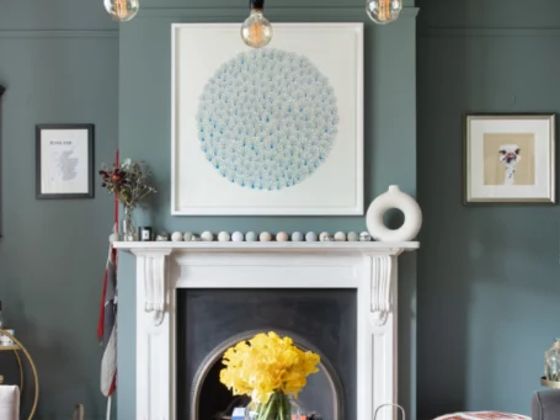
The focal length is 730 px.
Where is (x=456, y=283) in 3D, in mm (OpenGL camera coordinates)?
(1071, -455, -4432)

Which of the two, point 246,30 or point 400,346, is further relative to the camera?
point 400,346

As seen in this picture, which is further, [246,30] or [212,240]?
[212,240]

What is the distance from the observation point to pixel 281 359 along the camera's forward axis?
1.95 meters

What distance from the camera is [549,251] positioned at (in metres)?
4.46

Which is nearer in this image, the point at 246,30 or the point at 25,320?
the point at 246,30

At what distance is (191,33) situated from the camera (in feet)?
14.0

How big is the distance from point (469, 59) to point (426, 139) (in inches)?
22.0

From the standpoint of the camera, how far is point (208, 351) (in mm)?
4090

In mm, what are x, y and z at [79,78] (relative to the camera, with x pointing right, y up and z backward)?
(-1255, 813, -4645)

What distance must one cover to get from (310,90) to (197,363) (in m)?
1.68

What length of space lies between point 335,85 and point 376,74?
9.6 inches

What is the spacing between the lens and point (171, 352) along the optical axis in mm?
3987

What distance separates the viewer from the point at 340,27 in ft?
14.0

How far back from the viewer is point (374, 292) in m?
4.00

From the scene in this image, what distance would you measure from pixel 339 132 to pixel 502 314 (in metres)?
1.49

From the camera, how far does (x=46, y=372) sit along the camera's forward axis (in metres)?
4.44

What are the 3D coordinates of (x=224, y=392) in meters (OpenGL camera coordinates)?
(-0.33, -1.07, -4.19)

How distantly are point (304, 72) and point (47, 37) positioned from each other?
5.46ft

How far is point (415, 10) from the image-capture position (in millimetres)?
4270

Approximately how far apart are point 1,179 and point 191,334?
1.60 meters
